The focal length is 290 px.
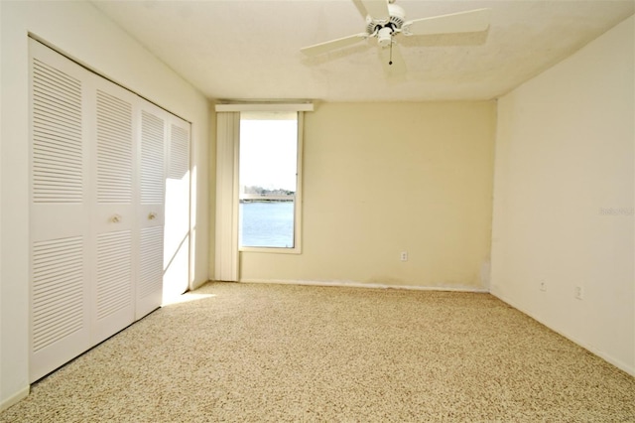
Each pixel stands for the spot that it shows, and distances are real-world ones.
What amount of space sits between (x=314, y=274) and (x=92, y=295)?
96.4 inches

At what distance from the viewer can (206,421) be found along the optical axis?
1.50 meters

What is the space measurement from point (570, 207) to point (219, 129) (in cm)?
391

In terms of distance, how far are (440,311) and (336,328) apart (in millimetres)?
1197

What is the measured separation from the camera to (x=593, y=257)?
2.29 meters

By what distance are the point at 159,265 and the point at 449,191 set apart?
138 inches

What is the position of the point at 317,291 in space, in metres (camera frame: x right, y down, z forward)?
(0.01, 1.00, 3.71)

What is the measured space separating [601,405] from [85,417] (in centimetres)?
283

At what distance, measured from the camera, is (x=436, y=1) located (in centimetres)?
189

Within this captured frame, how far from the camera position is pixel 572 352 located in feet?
7.47

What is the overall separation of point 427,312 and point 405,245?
40.2 inches

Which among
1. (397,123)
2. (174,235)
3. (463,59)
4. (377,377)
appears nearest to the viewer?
(377,377)

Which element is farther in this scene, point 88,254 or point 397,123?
point 397,123

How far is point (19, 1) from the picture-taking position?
1.54 metres

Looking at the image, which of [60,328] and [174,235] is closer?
[60,328]

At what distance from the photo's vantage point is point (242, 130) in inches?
159

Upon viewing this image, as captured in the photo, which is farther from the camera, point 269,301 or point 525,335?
point 269,301

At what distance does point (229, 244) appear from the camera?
401 centimetres

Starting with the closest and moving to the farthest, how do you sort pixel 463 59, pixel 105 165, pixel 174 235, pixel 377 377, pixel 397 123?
pixel 377 377
pixel 105 165
pixel 463 59
pixel 174 235
pixel 397 123

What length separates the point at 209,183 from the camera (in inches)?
158

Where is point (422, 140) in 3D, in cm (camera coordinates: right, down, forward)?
(136, -92, 382)

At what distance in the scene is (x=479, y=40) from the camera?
7.70 ft

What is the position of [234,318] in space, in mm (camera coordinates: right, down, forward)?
(-791, 1019, 2814)
